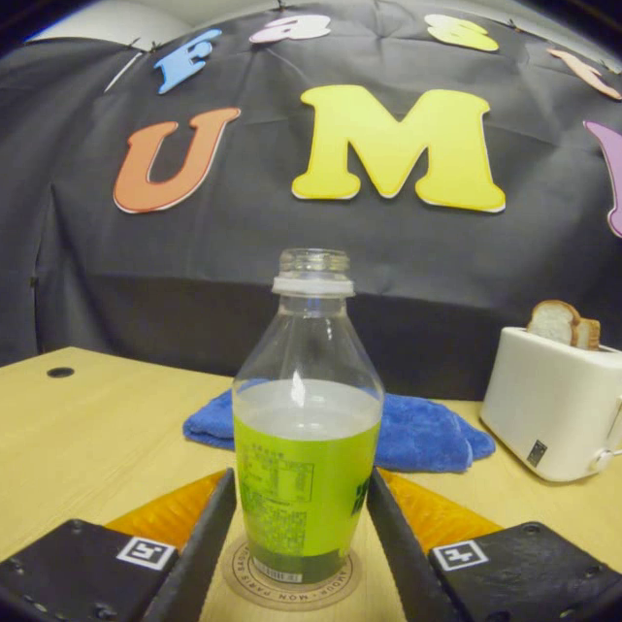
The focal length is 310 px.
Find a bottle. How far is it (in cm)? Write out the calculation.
Location: (306, 392)
Endpoints: (234, 415), (380, 415)
Apparent size = 380 - 234 = 146 px
Real size: about 5.5 cm
Depth = focal length * real size / apparent size = 310 * 5.5 / 146 = 11.7 cm
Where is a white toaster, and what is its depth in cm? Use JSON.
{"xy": [564, 390], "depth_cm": 23.3}
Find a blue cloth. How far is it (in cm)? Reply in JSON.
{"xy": [431, 441], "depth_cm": 30.2}
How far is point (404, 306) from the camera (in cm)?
45.6
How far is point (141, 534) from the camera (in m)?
0.072
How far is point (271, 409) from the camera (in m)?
0.105
